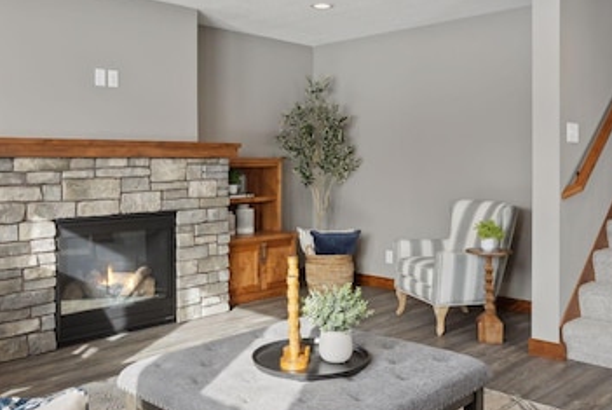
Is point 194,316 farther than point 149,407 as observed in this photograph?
Yes

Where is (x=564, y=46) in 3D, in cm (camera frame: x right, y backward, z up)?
(161, -394, 99)

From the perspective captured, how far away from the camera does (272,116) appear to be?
20.9ft

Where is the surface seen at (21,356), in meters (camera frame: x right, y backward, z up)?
(-1.80, -4.12, -0.95)

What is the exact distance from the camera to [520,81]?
16.9ft

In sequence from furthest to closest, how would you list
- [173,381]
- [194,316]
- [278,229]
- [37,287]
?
1. [278,229]
2. [194,316]
3. [37,287]
4. [173,381]

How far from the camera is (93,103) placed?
447 centimetres

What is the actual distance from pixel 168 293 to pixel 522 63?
3342 mm

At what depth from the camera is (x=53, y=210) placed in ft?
13.9

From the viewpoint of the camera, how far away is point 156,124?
191 inches

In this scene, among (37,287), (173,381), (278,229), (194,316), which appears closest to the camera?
(173,381)

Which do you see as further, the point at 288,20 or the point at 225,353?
the point at 288,20

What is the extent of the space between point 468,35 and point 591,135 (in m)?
1.59

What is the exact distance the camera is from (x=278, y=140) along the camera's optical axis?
639 centimetres

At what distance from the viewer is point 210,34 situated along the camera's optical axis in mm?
5808

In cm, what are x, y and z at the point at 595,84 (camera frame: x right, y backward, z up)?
(197, -432, 82)

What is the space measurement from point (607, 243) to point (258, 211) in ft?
10.1

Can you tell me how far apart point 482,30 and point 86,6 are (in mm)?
3171

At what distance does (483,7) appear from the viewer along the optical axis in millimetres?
5087

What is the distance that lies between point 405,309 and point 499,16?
8.34 ft

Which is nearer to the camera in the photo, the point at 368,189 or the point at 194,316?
the point at 194,316

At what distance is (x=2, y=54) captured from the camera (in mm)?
4044

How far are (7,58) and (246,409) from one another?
10.00ft
